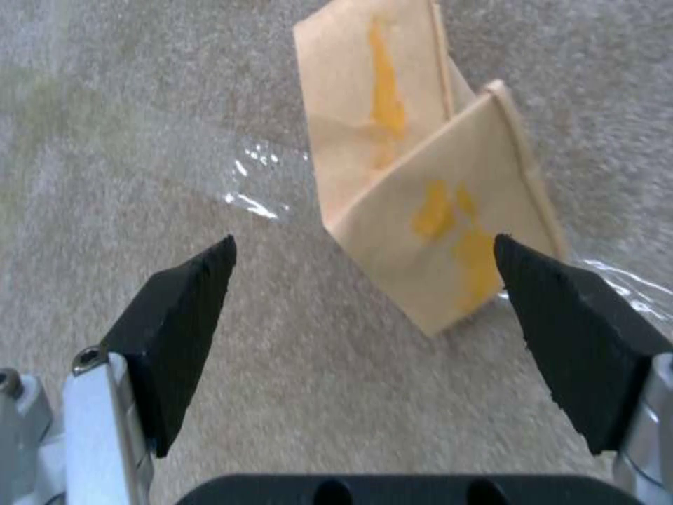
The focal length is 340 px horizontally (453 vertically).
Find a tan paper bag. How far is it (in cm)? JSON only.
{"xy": [421, 196], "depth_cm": 13.8}
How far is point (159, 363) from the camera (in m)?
0.079
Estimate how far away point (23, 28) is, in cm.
36.1
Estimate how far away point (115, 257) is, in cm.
29.1
